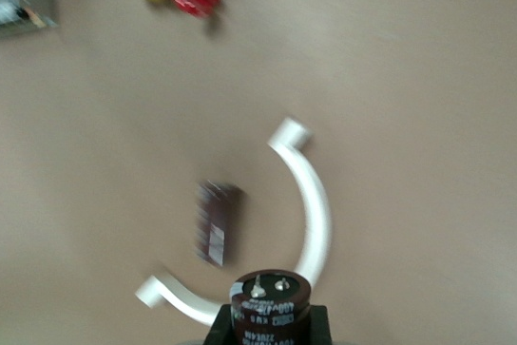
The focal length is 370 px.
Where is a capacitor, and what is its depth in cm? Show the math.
Pixel: (270, 299)
Opposite edges: (237, 341), (308, 341)
Size in pixels = 308 − 237 = 71 px
Actual size ≈ 2.6 cm
Depth = focal length × actual size / size in pixels = 370 × 2.6 / 71 = 13.5 cm
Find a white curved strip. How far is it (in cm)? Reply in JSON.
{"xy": [291, 136], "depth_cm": 27.3}
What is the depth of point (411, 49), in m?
0.267
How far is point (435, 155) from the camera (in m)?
0.270
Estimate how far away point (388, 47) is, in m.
0.271
